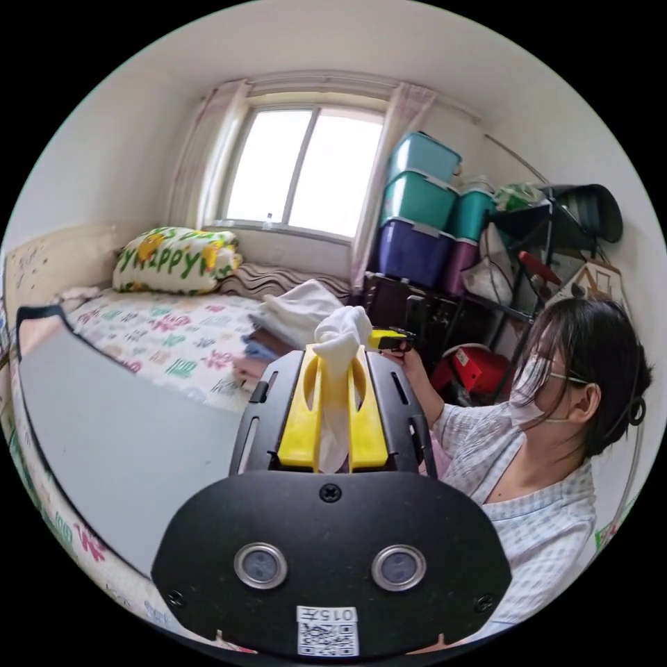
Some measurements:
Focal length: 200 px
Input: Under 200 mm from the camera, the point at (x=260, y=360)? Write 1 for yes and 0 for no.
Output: 0
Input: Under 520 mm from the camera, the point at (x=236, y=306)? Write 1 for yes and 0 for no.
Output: 0
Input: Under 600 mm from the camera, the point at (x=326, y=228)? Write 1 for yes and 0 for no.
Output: 0
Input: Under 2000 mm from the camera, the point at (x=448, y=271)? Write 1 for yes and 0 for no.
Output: 1
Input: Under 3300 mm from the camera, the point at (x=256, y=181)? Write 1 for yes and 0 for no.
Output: 1
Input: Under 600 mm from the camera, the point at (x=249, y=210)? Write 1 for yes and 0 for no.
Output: 0
